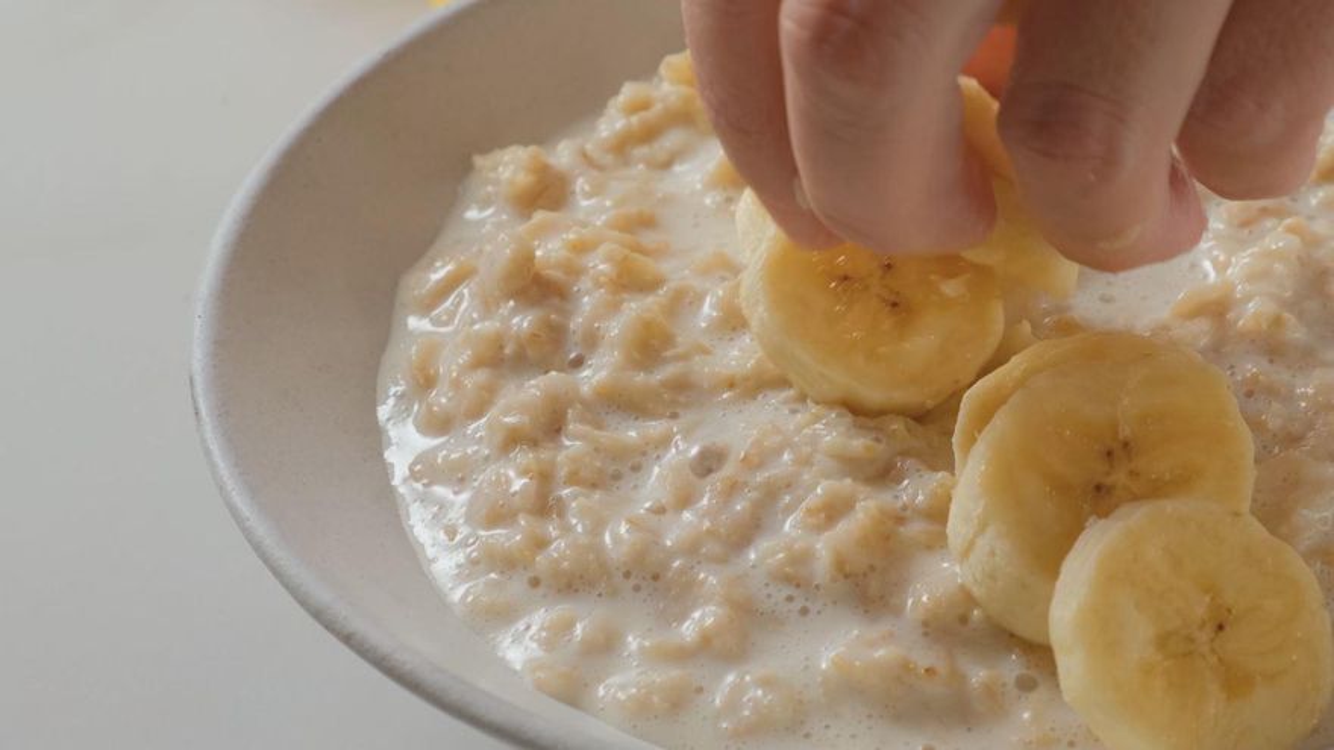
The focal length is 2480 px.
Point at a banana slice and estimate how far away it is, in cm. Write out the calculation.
Position in the image: (1089, 468)
Edge pixels: (955, 559), (1222, 378)
Apparent size = sqrt((1222 - 955)^2 + (559 - 378)^2) = 323 px
Real size: about 3.3 cm
Distance from the camera = focal length * real size / apparent size = 2480 * 3.3 / 323 = 25.3 cm
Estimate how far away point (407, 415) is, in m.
0.309
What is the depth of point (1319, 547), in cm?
26.2
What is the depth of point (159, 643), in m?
0.298
